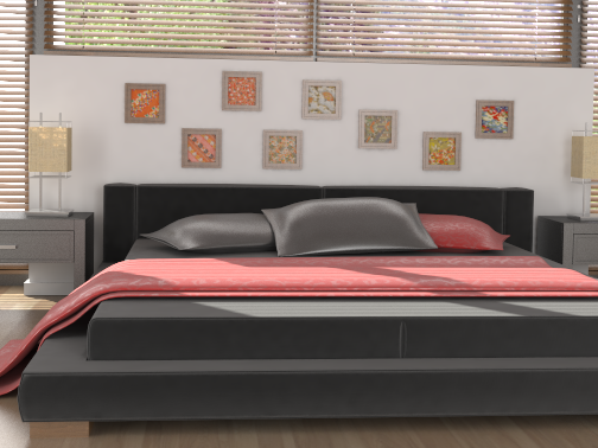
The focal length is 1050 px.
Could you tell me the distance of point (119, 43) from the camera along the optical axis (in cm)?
550

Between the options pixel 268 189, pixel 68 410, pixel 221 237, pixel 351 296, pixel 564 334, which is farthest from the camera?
pixel 268 189

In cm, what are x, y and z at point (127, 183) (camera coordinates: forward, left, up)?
(531, 86, 21)

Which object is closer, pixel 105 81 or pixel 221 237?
pixel 221 237

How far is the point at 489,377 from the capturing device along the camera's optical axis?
3.03 metres

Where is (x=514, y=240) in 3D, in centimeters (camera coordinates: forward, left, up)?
(533, -109, -8)

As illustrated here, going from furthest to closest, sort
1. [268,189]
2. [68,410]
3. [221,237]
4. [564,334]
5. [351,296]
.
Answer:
[268,189] → [221,237] → [351,296] → [564,334] → [68,410]

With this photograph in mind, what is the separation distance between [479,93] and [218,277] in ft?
7.93

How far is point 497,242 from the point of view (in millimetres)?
4777

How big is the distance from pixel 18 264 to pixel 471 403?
3242mm

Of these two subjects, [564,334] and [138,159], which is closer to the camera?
[564,334]

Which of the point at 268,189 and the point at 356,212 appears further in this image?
the point at 268,189

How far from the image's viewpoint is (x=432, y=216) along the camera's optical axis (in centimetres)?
493

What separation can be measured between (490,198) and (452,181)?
251 millimetres

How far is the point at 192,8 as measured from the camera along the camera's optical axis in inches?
218

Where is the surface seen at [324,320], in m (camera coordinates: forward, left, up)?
(3.13, -0.08, -0.29)

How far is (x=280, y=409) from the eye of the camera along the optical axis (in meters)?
2.98

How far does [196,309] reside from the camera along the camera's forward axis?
3220mm

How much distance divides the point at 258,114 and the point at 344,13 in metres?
0.78

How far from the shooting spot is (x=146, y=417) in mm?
2953

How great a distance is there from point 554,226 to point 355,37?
1487mm

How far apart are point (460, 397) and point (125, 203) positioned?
2.55 meters

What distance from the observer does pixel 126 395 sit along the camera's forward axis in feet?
9.62
